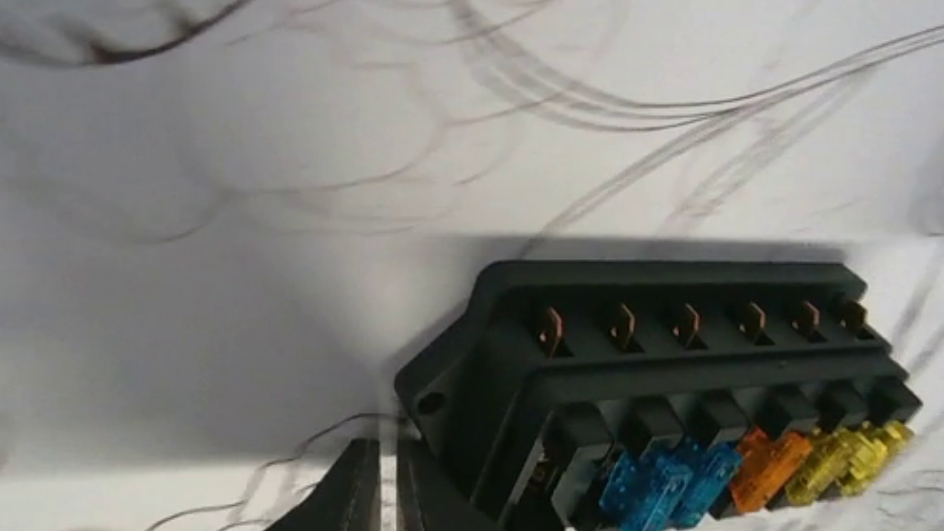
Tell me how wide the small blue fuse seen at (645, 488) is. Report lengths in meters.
0.012 m.
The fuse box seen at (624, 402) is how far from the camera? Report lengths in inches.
4.9 in.
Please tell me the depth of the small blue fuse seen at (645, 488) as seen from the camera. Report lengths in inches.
4.9 in.
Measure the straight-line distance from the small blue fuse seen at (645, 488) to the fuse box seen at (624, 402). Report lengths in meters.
0.015 m.
